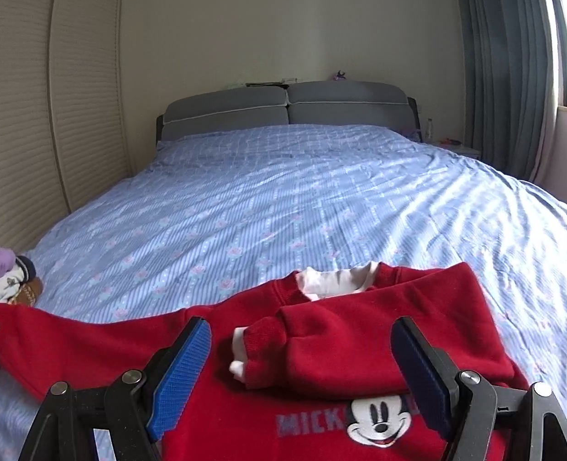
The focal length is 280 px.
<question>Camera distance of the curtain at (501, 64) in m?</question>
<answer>roughly 1.29 meters</answer>
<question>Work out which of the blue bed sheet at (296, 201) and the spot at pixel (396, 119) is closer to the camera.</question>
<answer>the blue bed sheet at (296, 201)</answer>
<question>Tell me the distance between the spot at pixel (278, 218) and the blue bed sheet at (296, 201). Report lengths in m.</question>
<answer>roughly 0.10 meters</answer>
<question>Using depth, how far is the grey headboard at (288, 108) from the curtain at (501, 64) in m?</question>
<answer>roughly 1.64 meters</answer>
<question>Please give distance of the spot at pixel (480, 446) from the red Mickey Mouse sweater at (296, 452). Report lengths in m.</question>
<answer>roughly 0.19 meters</answer>
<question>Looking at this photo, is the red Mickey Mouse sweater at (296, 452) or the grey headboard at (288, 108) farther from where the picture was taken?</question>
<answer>the grey headboard</answer>
